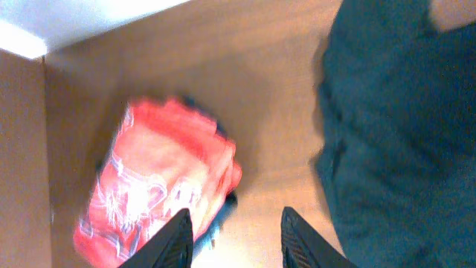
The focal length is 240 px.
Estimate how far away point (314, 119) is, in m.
0.426
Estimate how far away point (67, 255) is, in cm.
55.3
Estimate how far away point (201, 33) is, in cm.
50.4
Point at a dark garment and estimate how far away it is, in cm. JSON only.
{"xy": [396, 164], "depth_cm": 38.2}
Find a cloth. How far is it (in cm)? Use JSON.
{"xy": [172, 171], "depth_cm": 33.7}
